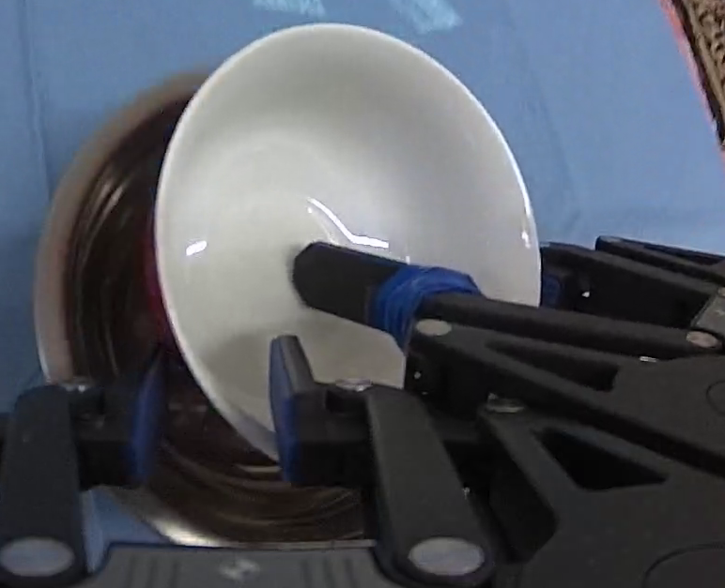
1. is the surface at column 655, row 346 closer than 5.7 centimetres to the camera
No.
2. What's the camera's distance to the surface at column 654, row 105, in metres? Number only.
0.413
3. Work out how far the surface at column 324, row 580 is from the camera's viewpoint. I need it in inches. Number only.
2.4
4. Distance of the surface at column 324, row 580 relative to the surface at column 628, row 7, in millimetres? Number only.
476
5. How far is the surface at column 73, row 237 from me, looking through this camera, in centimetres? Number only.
14.9
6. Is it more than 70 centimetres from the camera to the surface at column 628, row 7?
No.
